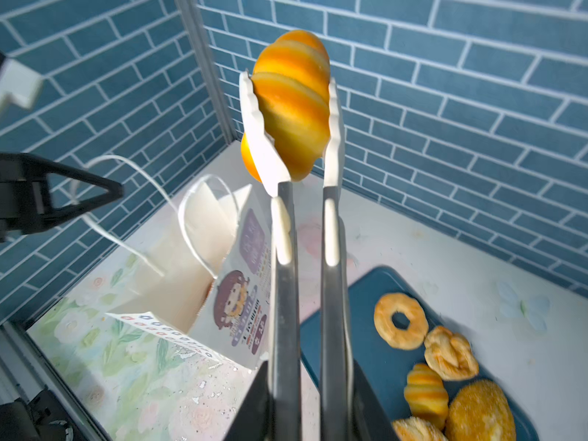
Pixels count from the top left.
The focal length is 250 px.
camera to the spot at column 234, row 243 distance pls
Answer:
approx. 0.332 m
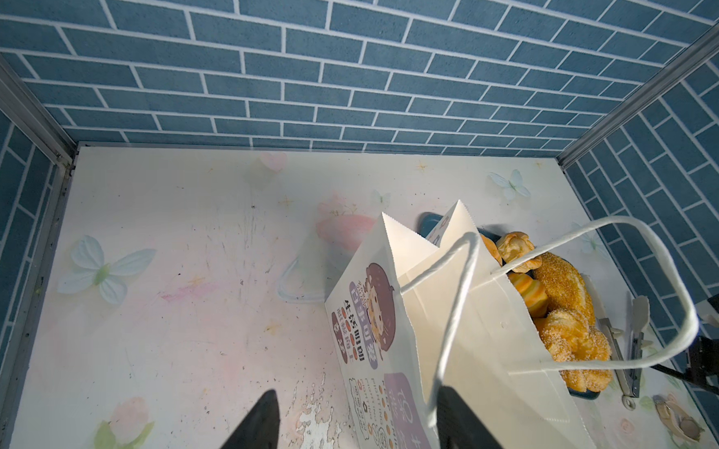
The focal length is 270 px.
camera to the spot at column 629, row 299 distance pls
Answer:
approx. 0.649 m
